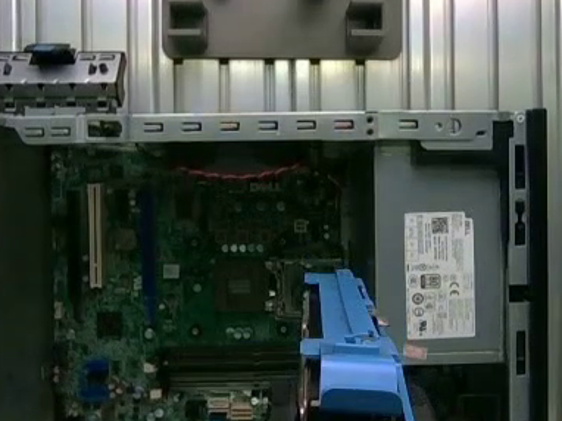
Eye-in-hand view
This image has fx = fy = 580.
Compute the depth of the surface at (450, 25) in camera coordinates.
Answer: 501 millimetres
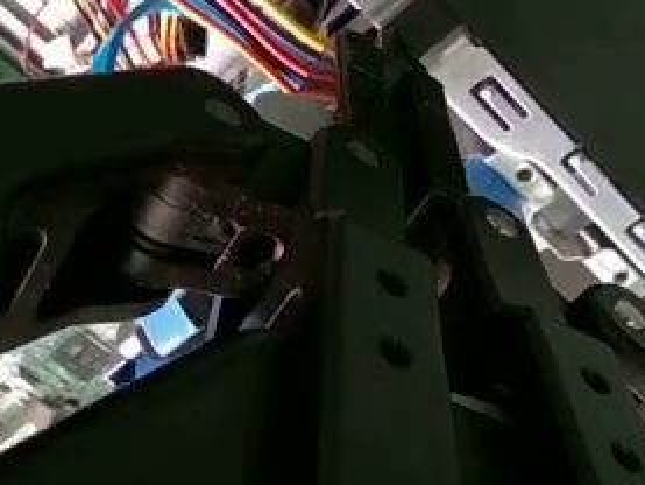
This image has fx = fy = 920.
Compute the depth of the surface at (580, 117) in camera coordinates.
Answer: 168 millimetres
